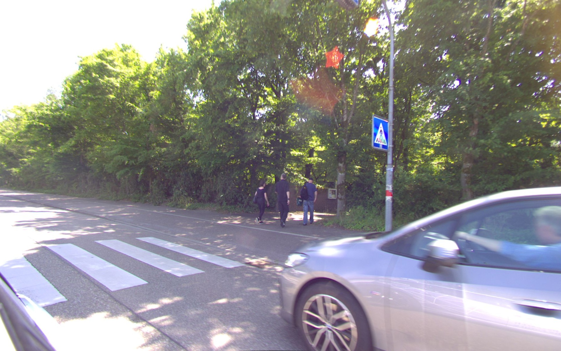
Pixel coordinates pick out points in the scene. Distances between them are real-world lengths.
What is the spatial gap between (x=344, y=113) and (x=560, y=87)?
6.39 metres

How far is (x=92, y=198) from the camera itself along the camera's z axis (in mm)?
25864

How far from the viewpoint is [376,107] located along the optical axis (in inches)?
453

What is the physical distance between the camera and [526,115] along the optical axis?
7643 millimetres

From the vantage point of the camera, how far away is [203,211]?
1528 cm

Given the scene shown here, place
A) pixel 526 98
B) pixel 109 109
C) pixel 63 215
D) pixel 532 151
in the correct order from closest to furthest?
1. pixel 532 151
2. pixel 526 98
3. pixel 63 215
4. pixel 109 109

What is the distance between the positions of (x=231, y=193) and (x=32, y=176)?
136 feet

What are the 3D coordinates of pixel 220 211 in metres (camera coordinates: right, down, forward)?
(-2.81, 1.83, 14.74)

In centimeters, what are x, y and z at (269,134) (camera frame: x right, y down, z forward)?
(-40, -221, 1685)

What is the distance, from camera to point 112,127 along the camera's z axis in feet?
74.9

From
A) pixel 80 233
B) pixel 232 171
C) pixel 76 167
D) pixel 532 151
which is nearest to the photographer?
pixel 532 151

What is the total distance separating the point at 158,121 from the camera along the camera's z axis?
1875 centimetres

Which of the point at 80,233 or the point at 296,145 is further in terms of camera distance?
the point at 296,145

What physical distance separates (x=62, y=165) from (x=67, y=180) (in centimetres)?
378

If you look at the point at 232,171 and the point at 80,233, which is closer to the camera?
the point at 80,233

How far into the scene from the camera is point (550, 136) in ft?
26.7

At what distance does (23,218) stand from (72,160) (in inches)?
892

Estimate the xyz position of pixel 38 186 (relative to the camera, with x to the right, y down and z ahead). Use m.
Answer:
(-33.37, 1.65, 40.99)

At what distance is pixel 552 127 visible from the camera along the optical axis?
26.0 feet

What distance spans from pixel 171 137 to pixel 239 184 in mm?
6204

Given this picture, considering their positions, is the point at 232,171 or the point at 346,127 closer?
the point at 346,127

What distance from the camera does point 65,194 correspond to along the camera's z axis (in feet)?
103

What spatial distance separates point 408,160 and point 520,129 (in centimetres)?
2152
